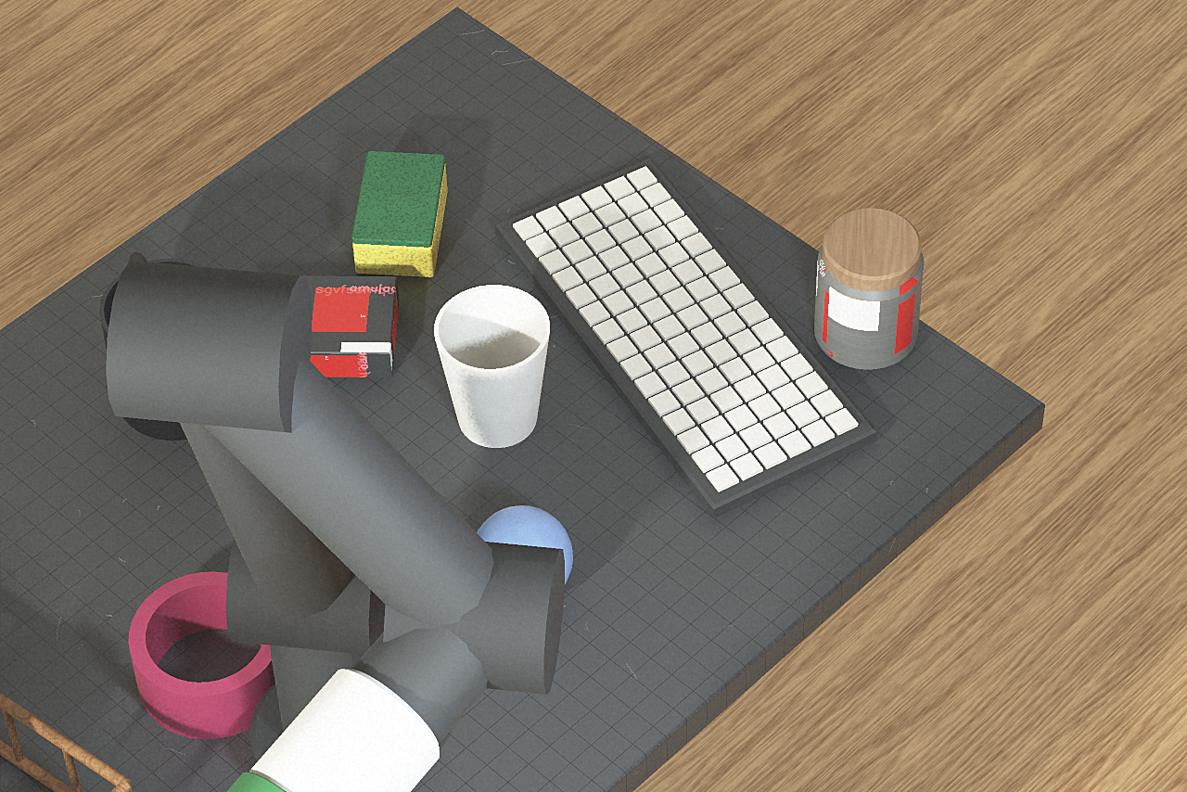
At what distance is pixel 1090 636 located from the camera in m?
2.946

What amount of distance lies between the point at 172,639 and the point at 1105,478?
1.204 meters

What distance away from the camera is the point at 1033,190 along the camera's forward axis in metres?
3.300

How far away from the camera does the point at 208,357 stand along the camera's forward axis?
61.62 inches

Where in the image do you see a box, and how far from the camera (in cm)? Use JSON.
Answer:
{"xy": [353, 325], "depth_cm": 227.0}

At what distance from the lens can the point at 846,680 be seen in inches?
114.99

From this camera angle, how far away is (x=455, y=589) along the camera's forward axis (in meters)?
1.684

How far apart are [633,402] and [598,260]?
0.436ft

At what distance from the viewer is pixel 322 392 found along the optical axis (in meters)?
1.619

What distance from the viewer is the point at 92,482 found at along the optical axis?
221.9 centimetres

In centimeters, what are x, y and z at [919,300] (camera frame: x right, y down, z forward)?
(22.4, -6.6, 224.2)

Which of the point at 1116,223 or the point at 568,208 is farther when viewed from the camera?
the point at 1116,223

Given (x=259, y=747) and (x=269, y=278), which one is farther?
(x=259, y=747)

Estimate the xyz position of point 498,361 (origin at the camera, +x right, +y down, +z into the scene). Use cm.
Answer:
(-6.5, -2.4, 224.5)

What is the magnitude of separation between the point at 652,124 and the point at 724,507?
4.060ft

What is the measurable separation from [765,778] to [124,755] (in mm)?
905

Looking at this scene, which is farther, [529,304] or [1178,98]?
[1178,98]

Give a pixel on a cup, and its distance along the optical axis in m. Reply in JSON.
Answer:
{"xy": [493, 362], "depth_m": 2.245}

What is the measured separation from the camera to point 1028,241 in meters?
3.256
